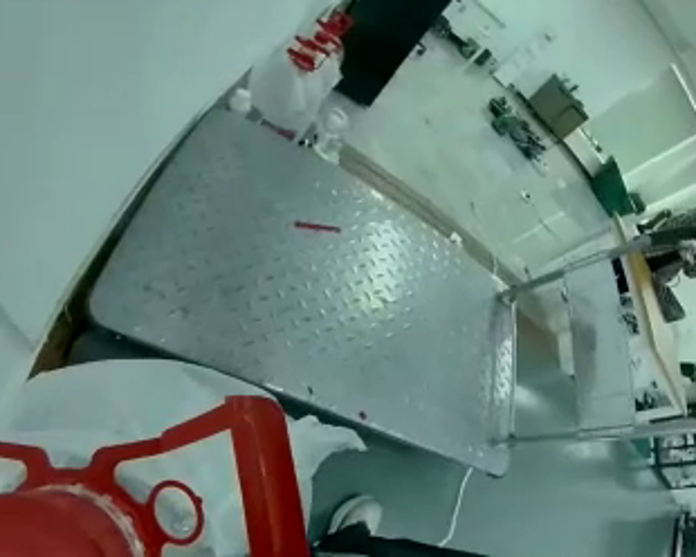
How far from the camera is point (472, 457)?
2.496ft

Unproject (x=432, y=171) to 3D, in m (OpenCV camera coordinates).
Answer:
(0.553, -0.710, 2.356)

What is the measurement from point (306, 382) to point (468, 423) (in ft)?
1.494

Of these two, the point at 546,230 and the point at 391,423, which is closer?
the point at 391,423

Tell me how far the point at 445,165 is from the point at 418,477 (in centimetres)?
224.8

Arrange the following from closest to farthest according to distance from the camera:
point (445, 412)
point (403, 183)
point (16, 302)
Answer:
point (16, 302) → point (445, 412) → point (403, 183)

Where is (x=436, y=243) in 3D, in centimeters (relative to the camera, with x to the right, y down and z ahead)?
(25.7, -10.6, 103.8)

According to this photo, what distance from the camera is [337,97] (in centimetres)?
219.4

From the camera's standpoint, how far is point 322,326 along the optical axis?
26.89 inches

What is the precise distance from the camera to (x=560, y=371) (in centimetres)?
181.9

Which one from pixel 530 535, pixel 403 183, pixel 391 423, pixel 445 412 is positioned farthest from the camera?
pixel 403 183

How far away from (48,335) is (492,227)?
2594 millimetres

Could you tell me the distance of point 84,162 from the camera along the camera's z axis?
41.2cm

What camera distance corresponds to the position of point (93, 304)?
0.470 m

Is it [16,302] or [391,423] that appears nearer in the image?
[16,302]

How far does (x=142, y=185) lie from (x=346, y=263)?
469 millimetres

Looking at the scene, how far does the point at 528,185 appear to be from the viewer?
3.556m

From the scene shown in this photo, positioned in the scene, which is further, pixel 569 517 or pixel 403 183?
pixel 403 183

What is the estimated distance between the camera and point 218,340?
1.835 feet

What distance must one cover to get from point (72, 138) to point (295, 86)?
99.2cm

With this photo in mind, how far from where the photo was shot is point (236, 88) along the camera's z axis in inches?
40.58

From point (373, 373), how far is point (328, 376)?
10.9cm

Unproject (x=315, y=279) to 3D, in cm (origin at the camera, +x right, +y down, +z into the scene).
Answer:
(-6.7, 0.1, 72.8)
